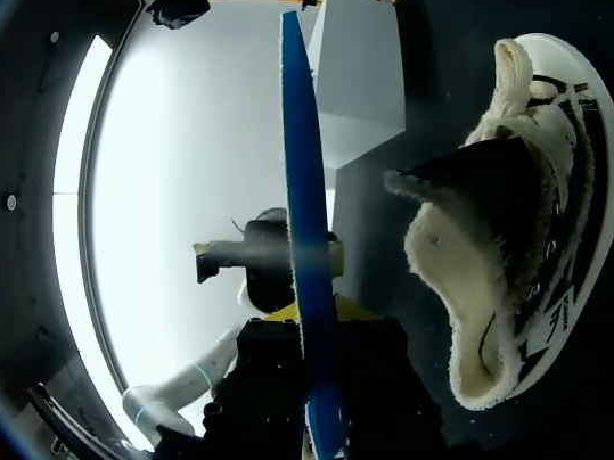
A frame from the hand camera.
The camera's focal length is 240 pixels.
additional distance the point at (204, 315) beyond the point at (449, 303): 1.40m
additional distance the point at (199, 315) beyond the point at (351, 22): 1.24m
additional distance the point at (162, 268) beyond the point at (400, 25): 1.20m
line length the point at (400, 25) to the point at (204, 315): 1.82m
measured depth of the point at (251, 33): 1.29m
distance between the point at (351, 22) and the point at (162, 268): 1.75m
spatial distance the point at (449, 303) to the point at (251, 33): 1.94m
